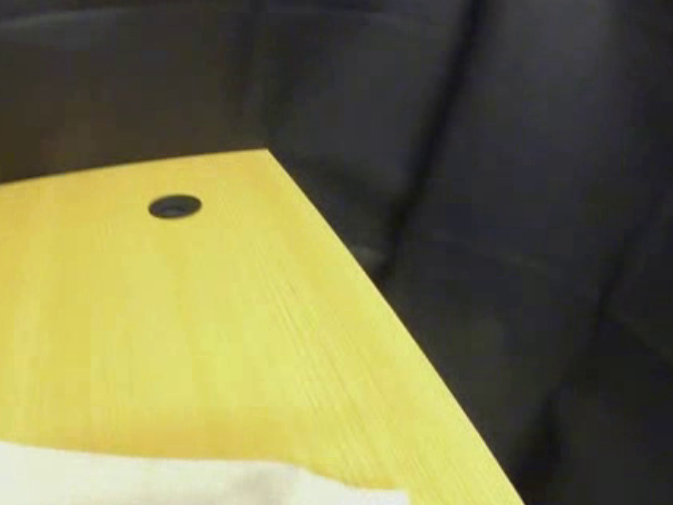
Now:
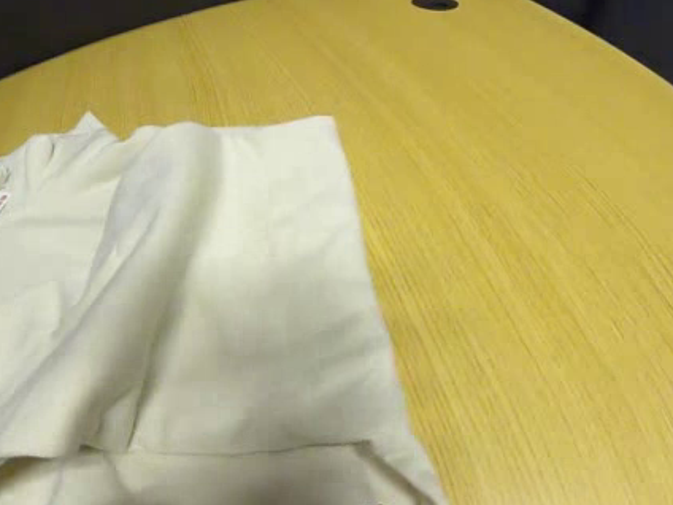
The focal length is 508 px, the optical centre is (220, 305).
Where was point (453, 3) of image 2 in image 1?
[195, 207]
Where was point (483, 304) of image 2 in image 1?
out of view
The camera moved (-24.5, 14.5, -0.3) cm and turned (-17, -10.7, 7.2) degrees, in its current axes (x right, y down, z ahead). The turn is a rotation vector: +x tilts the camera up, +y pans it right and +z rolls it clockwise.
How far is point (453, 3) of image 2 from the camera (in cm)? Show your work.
In image 1: (195, 207)
Lens distortion: too large to triangulate
Depth by eye ≈ 46.4 cm
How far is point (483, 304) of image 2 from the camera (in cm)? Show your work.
In image 1: out of view, so can't triangulate
Depth by eye ≈ 24.1 cm
